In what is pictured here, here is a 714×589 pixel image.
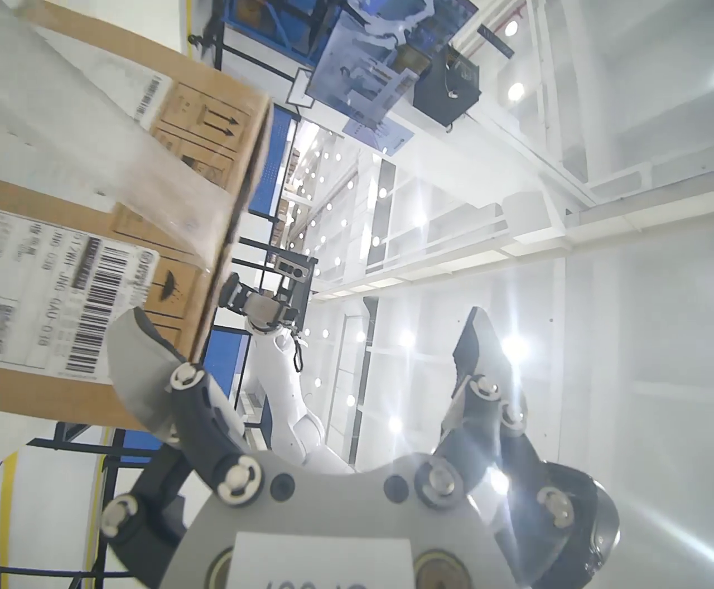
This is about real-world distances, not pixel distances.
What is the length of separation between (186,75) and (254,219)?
327.3 cm

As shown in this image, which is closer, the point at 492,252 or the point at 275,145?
the point at 275,145

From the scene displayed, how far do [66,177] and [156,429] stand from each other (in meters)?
0.146

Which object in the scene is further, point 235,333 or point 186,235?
point 235,333

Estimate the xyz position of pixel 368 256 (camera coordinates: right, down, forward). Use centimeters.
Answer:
(58.4, -91.3, 573.8)

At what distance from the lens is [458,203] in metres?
4.918

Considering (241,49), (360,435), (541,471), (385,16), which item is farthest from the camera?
(360,435)

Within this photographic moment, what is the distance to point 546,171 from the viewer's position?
12.859 feet

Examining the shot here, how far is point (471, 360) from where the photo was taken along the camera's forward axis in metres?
0.094

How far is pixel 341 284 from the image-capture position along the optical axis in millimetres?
5951

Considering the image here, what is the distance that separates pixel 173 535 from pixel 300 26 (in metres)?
3.601

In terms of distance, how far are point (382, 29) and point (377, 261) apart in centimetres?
393.1

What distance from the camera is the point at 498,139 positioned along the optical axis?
149.49 inches

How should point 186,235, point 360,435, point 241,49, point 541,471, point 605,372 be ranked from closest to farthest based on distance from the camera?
point 541,471 → point 186,235 → point 241,49 → point 605,372 → point 360,435

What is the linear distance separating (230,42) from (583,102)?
187.23 inches

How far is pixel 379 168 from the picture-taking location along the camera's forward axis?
5114mm

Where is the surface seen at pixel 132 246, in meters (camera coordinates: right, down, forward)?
(-0.115, -0.029, 0.143)

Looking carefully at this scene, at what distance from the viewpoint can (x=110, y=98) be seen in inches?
5.52

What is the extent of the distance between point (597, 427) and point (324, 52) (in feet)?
19.799

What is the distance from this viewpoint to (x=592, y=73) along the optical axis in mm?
3303

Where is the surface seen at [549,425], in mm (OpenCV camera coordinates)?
(3399, 2060, 4175)

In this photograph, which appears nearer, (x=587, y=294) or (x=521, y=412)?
(x=521, y=412)

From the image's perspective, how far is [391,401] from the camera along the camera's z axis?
5.167m
